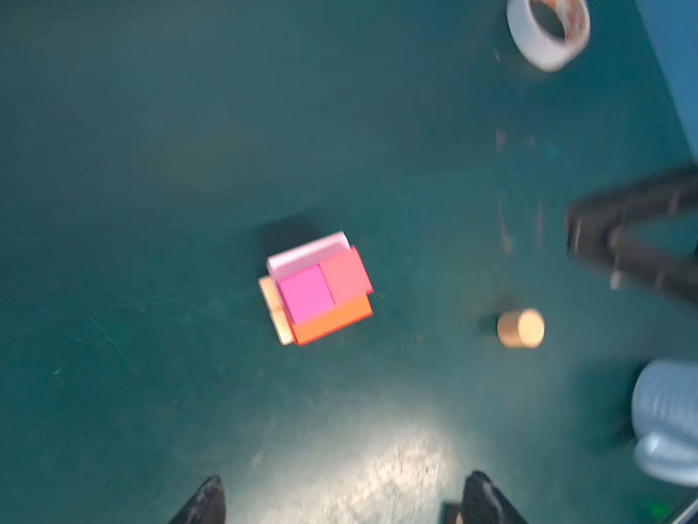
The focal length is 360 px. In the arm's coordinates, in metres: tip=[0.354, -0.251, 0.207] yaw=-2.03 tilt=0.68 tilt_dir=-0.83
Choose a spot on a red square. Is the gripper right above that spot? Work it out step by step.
Red square: at (346, 276)
Going straight down, the gripper lands at: (272, 391)
Offset right in the picture: about 0.043 m
Offset up in the picture: about 0.077 m
Picture right, in the arm's axes = (cos(yaw), sin(yaw)) = (cos(-2.03), sin(-2.03)) = (-0.443, -0.896)
Picture up, in the arm's axes = (-sin(yaw), cos(yaw)) = (0.896, -0.443)
Move = offset right * picture right + offset up * picture up = 0.043 * (-0.443, -0.896) + 0.077 * (0.896, -0.443) = (0.050, -0.073) m
Target = tip + move = (0.354, -0.251) + (0.050, -0.073) = (0.404, -0.324) m
Distance to move = sqrt(0.050^2 + (-0.073)^2) = 0.088 m
Lined up (within 0.02 m)? 0.088 >= 0.02, so no
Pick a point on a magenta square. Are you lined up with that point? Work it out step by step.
Magenta square: at (303, 287)
Going straight down, the gripper lands at: (272, 391)
Offset right in the picture: about 0.014 m
Offset up in the picture: about 0.069 m
Picture right, in the arm's axes = (cos(yaw), sin(yaw)) = (cos(-2.03), sin(-2.03)) = (-0.443, -0.896)
Picture up, in the arm's axes = (-sin(yaw), cos(yaw)) = (0.896, -0.443)
Move = offset right * picture right + offset up * picture up = 0.014 * (-0.443, -0.896) + 0.069 * (0.896, -0.443) = (0.056, -0.043) m
Target = tip + move = (0.354, -0.251) + (0.056, -0.043) = (0.410, -0.294) m
Distance to move = sqrt(0.056^2 + (-0.043)^2) = 0.071 m
Lined up (within 0.02 m)? 0.071 >= 0.02, so no
